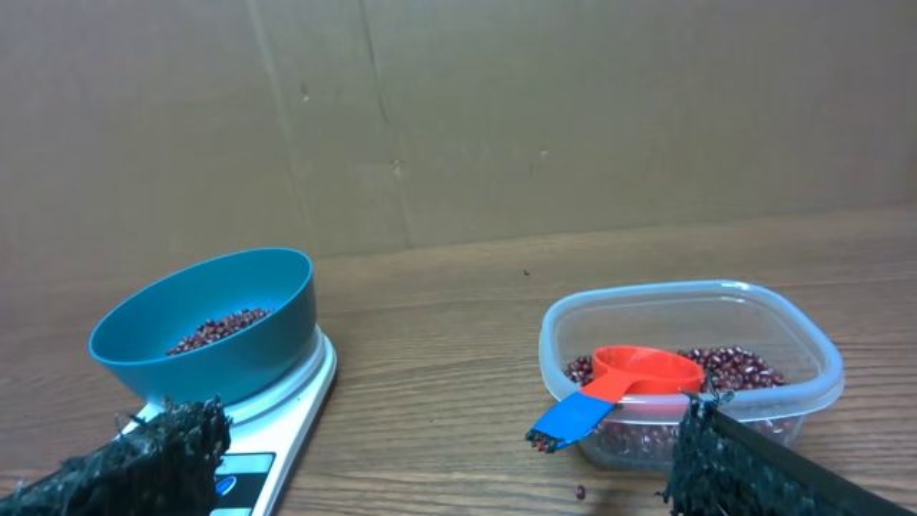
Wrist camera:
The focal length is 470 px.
Q1. Horizontally speaking, is the white scale at [258, 429] right of the tool tip?
A1. Nope.

Q2. Work out how far the gripper fingertips are from the red scoop at [639, 376]. (in cm) Tell me briefly.
A2. 20.3 centimeters from the fingertips.

Q3. Along the gripper's forward direction, how far do the fingertips have left to the white scale at [258, 429] in cm? Tell me briefly.
A3. 18.2 centimeters forward.

Q4. wrist camera: gripper needs up or down to point at the white scale at [258, 429]? Tell me briefly.
A4. Looks like down.

